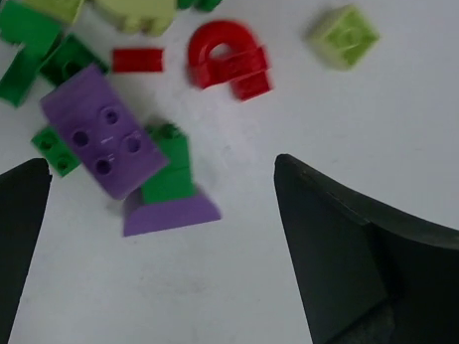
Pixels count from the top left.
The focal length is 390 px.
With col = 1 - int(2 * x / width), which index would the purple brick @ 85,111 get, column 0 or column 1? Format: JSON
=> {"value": "column 1"}
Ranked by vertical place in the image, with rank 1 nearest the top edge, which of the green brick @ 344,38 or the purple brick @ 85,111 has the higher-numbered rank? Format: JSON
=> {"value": "the purple brick"}
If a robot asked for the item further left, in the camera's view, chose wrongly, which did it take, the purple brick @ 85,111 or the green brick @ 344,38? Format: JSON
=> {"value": "the green brick"}
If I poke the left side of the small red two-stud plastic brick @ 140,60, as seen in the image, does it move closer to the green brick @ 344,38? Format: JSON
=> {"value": "yes"}
